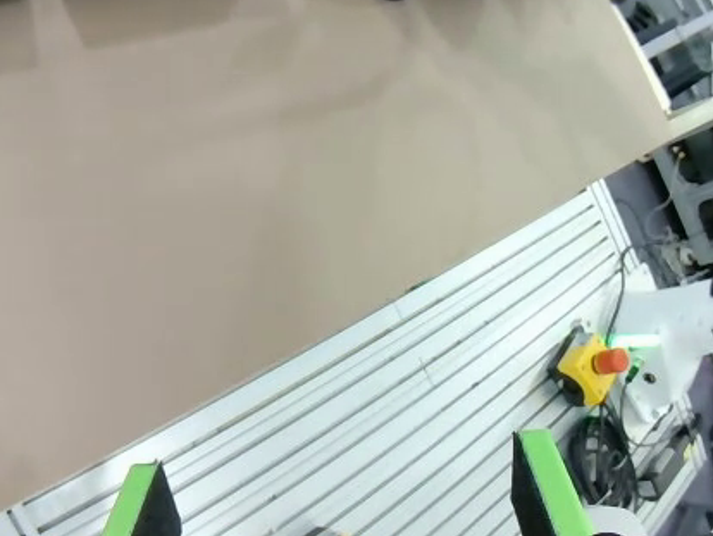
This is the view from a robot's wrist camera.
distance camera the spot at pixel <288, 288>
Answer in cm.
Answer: 52.5 cm
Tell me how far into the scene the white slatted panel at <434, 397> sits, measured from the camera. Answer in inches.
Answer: 29.7 in
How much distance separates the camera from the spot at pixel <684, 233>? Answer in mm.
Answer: 2729 mm
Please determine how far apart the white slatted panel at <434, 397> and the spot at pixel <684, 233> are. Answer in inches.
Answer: 98.1 in
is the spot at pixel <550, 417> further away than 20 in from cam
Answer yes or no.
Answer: Yes
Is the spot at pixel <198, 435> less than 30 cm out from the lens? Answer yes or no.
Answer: No
